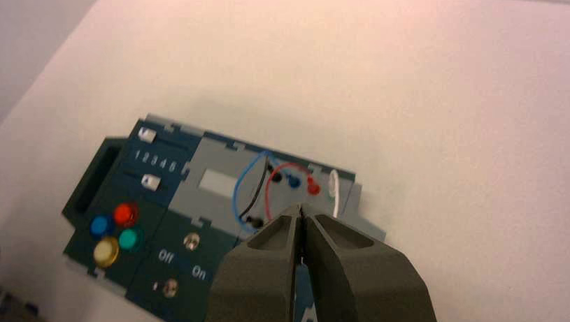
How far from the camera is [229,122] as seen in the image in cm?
47.4

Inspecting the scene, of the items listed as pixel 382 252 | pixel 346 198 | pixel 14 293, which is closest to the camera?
pixel 382 252

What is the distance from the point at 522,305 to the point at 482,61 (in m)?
0.312

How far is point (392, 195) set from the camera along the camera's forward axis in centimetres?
37.5

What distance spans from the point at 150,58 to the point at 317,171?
43.4cm

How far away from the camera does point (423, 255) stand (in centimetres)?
34.1

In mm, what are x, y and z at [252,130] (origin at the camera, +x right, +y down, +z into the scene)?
(-50, -46, 458)

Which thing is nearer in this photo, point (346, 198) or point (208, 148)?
point (346, 198)

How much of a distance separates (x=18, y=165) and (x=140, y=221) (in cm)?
39.0

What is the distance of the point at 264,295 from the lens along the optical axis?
0.069 metres

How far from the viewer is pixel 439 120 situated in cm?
40.1

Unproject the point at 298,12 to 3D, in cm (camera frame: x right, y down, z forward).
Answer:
(2.4, -26.2, 52.6)

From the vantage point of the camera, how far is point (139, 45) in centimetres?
59.3

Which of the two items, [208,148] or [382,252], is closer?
[382,252]

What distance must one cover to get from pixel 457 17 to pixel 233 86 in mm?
362

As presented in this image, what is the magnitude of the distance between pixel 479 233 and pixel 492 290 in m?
0.060

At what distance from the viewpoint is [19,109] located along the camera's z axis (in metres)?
0.610

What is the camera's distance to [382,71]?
1.464 feet

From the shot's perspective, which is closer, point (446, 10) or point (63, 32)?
point (446, 10)

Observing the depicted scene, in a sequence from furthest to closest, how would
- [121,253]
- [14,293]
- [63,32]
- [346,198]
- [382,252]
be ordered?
[63,32] > [14,293] > [121,253] > [346,198] > [382,252]

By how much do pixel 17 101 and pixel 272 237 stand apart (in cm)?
78.5

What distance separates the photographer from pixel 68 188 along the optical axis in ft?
1.672

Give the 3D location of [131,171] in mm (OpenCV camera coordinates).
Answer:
(-202, 14, 387)
